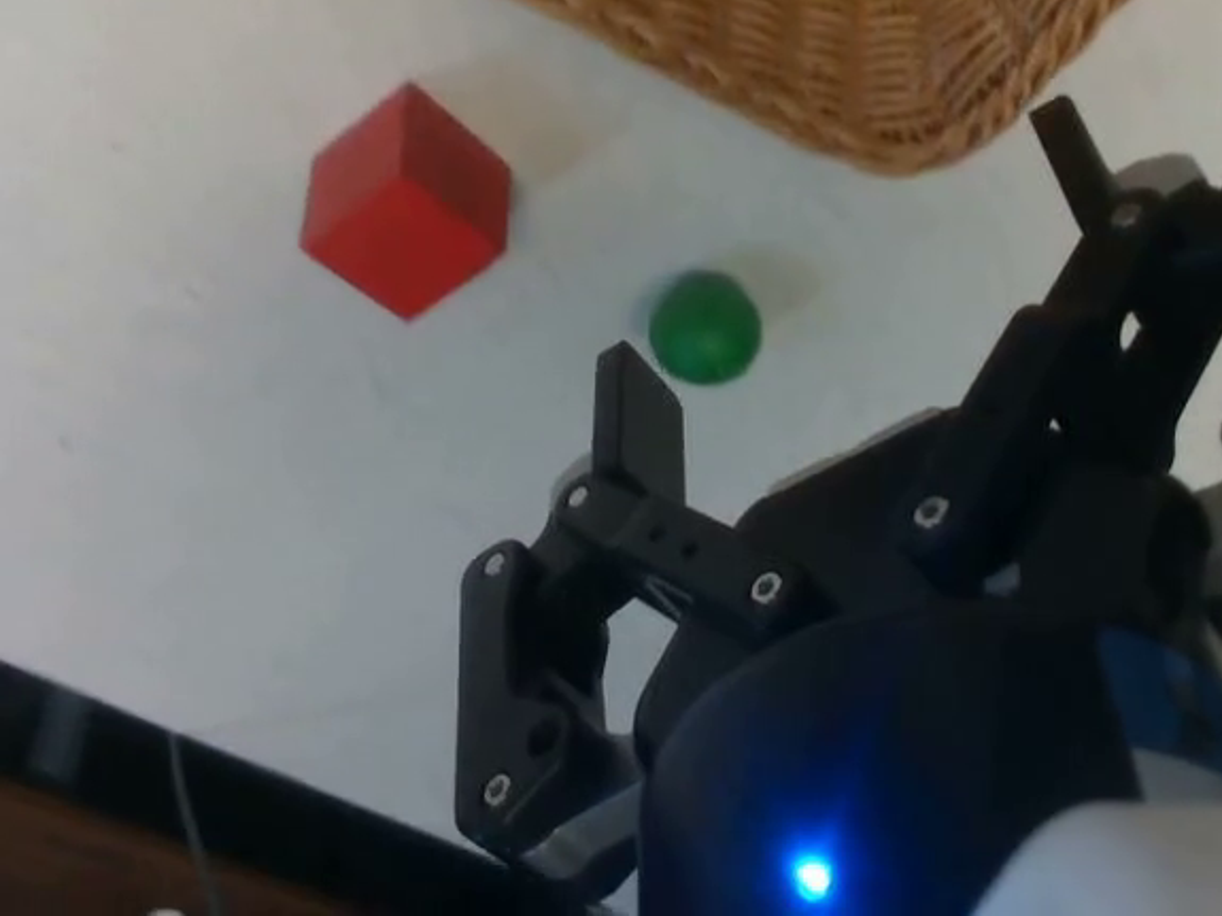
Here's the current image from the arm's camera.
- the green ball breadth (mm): 43
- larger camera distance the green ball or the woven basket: green ball
